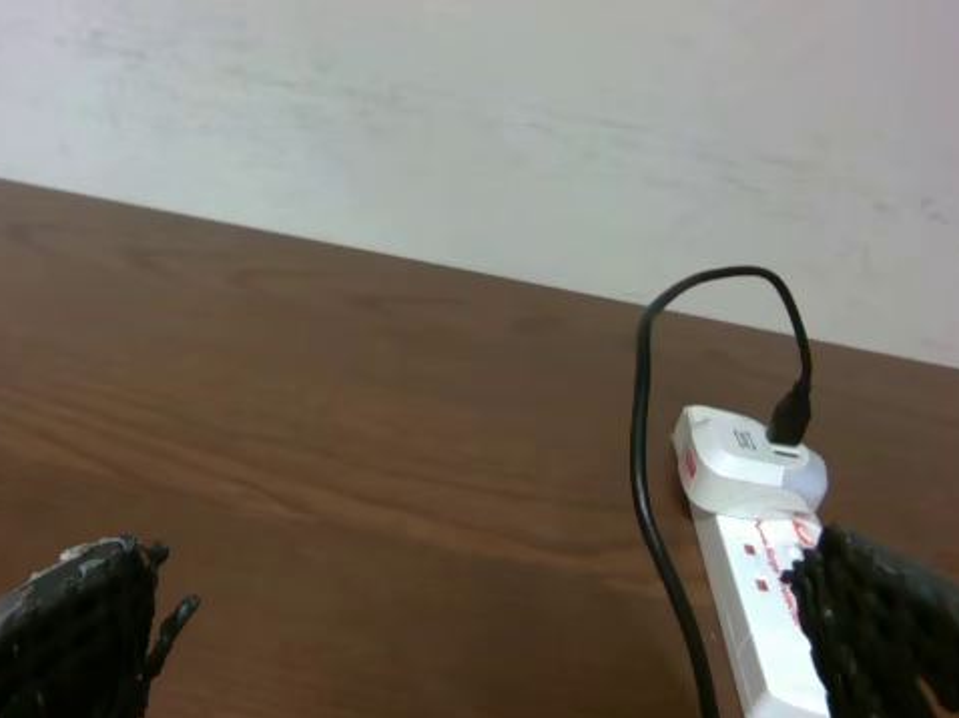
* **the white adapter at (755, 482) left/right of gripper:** Right
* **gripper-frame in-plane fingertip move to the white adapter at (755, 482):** Right: 0.145 m, down: 0.122 m
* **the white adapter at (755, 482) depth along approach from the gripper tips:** 0.202 m
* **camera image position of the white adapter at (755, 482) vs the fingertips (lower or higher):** Higher
